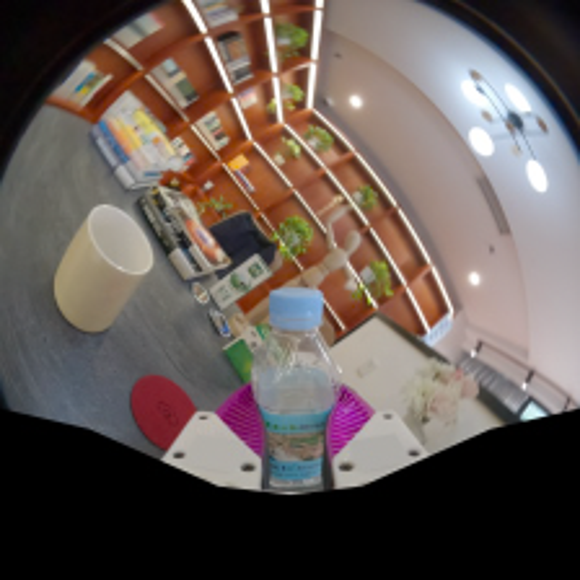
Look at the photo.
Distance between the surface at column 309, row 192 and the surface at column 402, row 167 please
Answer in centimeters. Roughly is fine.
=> 115 centimeters
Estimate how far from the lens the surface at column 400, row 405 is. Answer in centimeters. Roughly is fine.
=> 63 centimeters
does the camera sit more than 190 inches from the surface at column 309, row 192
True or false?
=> False
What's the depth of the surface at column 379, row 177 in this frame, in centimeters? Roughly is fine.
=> 234 centimeters
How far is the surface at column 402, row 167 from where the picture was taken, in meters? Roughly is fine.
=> 2.06 meters
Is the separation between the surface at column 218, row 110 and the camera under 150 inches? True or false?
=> True
